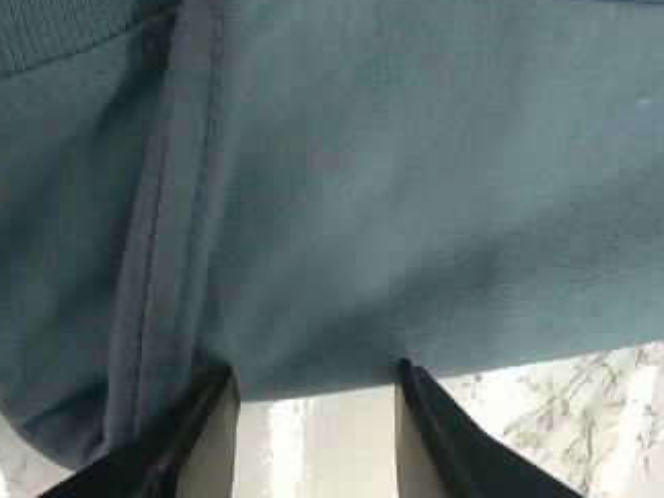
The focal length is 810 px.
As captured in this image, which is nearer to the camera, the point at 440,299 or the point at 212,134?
the point at 212,134

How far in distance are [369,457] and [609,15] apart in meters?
0.100

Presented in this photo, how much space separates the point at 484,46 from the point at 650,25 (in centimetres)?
3.1

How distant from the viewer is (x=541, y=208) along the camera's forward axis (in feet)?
0.478

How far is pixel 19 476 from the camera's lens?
0.145m

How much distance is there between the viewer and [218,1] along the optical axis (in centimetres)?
10.5

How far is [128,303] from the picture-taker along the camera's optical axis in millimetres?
122

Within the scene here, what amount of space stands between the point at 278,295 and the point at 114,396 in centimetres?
3.1

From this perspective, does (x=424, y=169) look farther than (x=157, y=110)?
Yes

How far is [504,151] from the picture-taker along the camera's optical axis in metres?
0.138

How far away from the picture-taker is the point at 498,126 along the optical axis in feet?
0.442

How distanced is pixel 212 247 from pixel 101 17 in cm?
3.7

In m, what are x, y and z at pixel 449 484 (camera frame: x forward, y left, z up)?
(0.091, -0.013, -0.027)

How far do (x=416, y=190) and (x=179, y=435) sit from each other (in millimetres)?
57

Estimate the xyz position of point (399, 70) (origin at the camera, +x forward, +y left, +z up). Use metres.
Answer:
(0.124, -0.010, 0.027)

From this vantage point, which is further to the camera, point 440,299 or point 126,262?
point 440,299

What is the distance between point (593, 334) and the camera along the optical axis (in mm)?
162

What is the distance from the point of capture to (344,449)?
0.169 meters

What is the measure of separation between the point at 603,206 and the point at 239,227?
0.068 metres

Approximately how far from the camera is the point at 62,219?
0.389 feet

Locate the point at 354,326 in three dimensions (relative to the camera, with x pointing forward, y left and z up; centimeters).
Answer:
(14.6, -0.4, -1.4)
